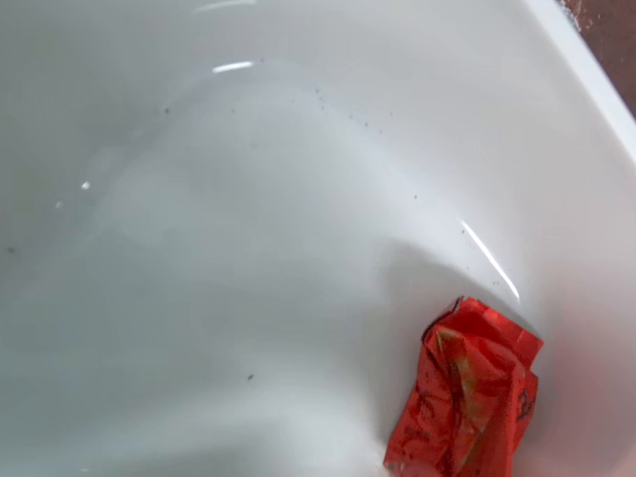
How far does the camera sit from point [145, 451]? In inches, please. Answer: 5.0 inches.
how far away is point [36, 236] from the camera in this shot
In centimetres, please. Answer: 12.5 centimetres.
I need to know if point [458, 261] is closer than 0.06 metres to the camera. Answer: No.
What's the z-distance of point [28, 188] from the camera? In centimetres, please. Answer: 12.5 centimetres.
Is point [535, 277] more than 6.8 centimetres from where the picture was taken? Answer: Yes.
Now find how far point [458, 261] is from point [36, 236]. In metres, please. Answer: 0.108 metres.
